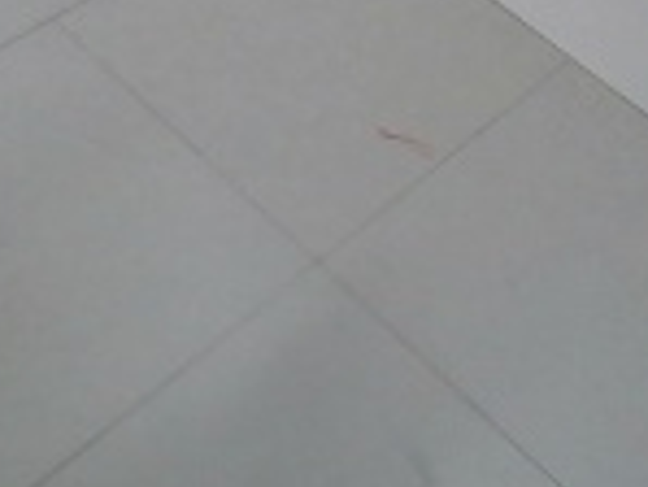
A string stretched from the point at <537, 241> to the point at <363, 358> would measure 2.1 inches.
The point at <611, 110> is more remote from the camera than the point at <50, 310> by 2.2 inches.
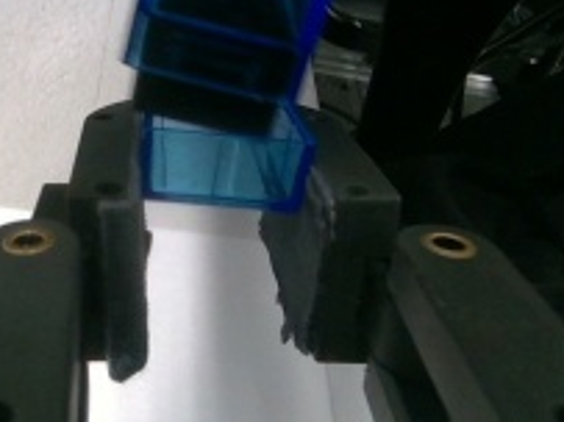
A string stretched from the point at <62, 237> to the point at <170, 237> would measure 6.0 inches.
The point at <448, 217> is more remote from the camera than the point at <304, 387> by 4.2 inches.
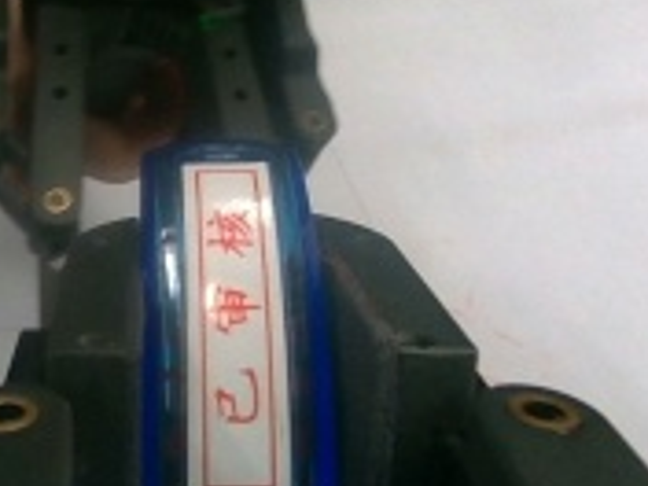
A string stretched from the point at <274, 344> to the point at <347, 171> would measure 12.1 inches.
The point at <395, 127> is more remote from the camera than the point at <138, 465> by 13.5 inches.
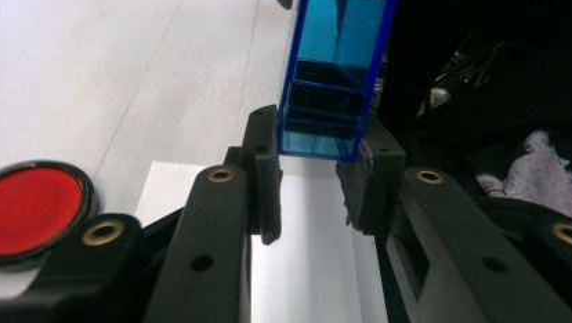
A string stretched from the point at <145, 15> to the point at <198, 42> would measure 2.9 inches.
